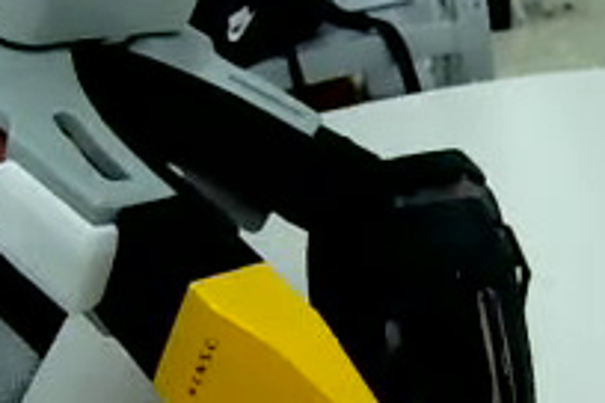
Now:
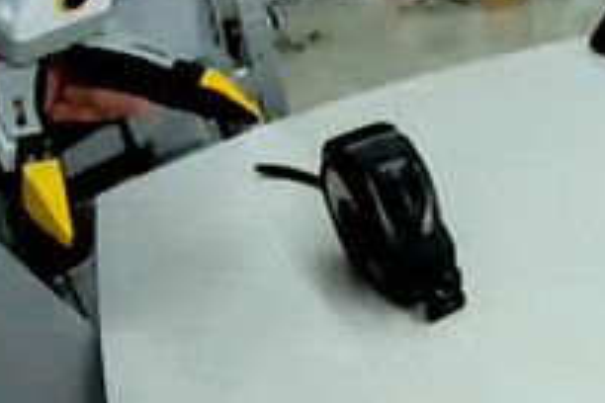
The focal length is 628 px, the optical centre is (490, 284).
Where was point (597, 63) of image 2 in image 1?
out of view
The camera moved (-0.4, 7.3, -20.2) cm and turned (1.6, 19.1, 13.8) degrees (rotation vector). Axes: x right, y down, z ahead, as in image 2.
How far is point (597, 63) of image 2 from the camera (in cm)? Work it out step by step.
Same point in image 1: out of view, so can't triangulate
Depth by eye ≈ 67.4 cm
